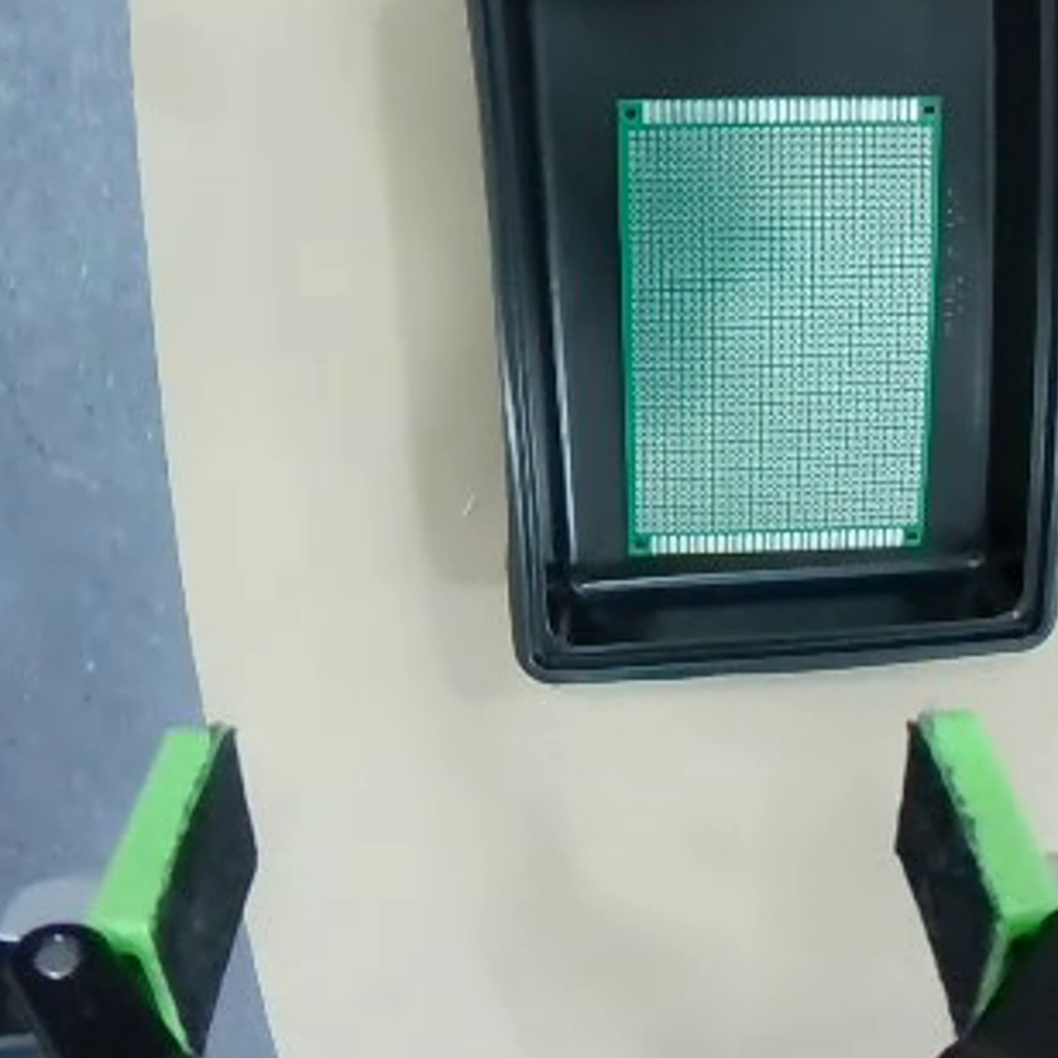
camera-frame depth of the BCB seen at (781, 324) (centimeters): 31
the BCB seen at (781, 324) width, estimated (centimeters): 8
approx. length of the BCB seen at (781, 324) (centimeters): 12
